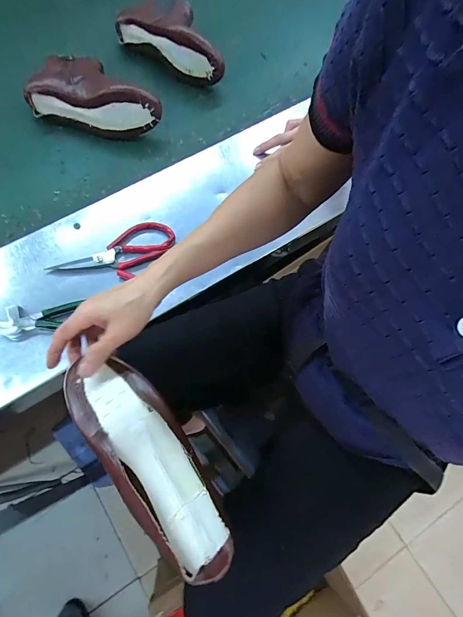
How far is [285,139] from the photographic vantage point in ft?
1.969

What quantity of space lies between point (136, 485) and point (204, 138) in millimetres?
609

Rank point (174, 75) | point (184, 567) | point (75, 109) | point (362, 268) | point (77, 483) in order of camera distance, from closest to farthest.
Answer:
point (362, 268) < point (184, 567) < point (75, 109) < point (174, 75) < point (77, 483)

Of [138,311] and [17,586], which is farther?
[17,586]

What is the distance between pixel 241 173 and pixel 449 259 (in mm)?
474

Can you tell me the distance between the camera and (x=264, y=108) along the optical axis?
692mm

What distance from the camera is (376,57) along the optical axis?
20.8 cm

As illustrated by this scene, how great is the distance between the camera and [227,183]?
23.05 inches

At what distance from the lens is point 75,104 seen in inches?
22.50

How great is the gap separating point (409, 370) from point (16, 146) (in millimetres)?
693

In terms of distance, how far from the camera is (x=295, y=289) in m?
0.472

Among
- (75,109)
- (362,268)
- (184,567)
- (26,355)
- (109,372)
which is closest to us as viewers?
(362,268)

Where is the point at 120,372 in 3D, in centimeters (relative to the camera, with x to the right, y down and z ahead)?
(-12.5, 7.1, 33.6)

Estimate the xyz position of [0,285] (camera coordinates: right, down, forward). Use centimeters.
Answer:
(-35.6, -3.5, 45.0)

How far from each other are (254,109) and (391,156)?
57.1 cm

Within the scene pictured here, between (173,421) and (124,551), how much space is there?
3.312 ft

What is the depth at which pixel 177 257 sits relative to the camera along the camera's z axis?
1.118 ft

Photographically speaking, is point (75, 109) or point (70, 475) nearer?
point (75, 109)

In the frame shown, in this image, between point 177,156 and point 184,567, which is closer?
point 184,567

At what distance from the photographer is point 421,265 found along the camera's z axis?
0.653 feet

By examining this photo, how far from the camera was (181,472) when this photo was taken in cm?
30.3

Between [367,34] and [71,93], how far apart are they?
0.556m

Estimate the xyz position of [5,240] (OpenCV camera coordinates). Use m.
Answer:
(-0.384, -0.114, 0.503)
